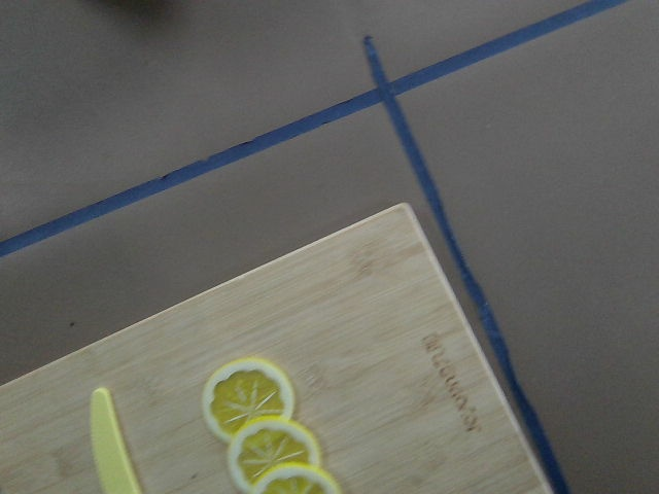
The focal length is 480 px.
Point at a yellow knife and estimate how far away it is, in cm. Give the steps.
Location: (115, 470)
Opposite edges: (93, 449), (123, 439)
Span in the image = √((123 - 93)² + (449 - 439)²) = 32 px
Real span ≈ 2.1 cm
Distance from the camera = focal length × real span / span in the image = 480 × 2.1 / 32 = 31.5 cm
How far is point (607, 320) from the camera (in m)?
0.321
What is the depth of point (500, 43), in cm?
32.7
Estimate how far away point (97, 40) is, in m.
0.334
